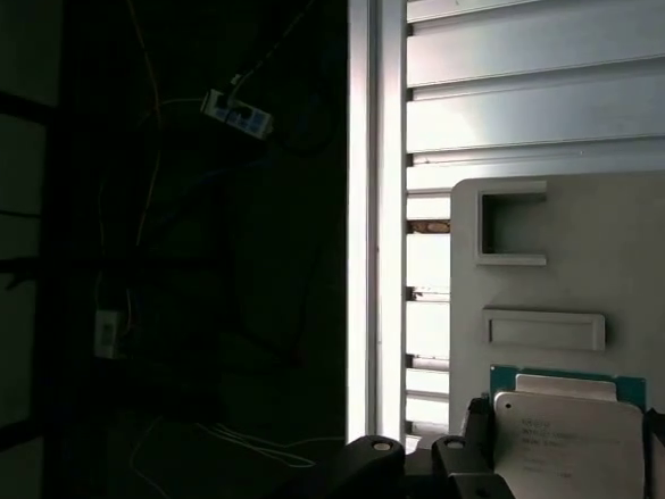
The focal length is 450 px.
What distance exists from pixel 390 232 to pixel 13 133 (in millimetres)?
1433

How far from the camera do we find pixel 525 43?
0.228m

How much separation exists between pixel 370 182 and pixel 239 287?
1002mm

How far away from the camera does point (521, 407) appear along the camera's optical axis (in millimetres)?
133

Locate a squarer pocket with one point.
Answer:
(512, 226)

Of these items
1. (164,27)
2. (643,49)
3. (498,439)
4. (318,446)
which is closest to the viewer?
(498,439)

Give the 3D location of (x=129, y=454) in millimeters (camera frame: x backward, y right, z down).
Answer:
(-1347, -608, 612)

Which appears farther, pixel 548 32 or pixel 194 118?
pixel 194 118

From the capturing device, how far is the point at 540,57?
225 mm

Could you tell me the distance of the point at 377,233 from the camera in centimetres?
25.0

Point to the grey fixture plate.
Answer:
(617, 264)

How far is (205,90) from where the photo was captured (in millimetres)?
1265

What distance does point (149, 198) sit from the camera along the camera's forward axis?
132.4 cm

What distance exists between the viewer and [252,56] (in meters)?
1.210

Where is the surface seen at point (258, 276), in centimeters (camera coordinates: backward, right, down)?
(-118.4, -19.3, 7.1)

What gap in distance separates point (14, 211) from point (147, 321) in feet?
1.630

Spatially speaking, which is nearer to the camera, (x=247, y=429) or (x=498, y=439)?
(x=498, y=439)

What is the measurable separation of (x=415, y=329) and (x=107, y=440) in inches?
56.95

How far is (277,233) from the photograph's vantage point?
1.165m
